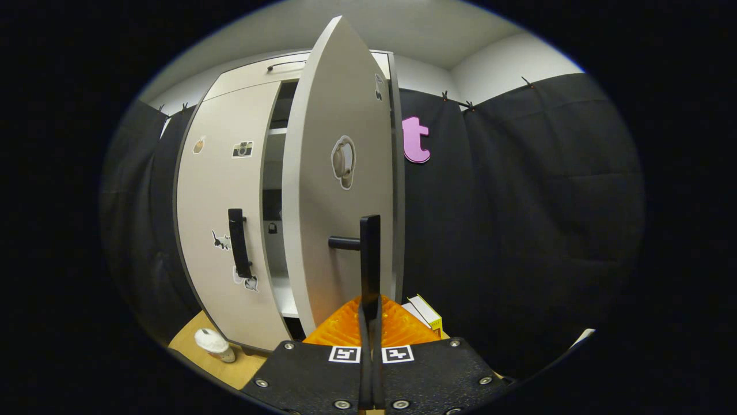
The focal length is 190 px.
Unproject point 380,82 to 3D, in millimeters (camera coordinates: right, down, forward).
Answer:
(9, -125, 120)

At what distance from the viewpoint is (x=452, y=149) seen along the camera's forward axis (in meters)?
0.364

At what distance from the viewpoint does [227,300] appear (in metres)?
0.118

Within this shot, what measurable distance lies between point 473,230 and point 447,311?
240mm

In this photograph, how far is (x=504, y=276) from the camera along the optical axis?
291 millimetres

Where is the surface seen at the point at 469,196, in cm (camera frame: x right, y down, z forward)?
(22.8, -4.1, 37.3)

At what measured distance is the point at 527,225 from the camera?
0.256m

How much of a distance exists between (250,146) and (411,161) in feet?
0.949

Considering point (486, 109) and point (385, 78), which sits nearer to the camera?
point (385, 78)

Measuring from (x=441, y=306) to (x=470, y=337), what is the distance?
163mm

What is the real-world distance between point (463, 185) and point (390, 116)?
30.2 centimetres

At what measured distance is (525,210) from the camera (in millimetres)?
260

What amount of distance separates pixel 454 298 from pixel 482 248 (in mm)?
155

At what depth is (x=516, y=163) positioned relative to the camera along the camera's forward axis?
276 mm

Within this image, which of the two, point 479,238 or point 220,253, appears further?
point 479,238

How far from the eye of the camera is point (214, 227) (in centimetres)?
11.4

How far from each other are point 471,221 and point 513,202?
11.4 cm

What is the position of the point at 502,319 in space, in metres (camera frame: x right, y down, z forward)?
(0.299, 0.272, 0.258)

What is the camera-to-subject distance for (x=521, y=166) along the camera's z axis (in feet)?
0.861

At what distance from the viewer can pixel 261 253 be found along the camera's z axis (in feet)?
0.408
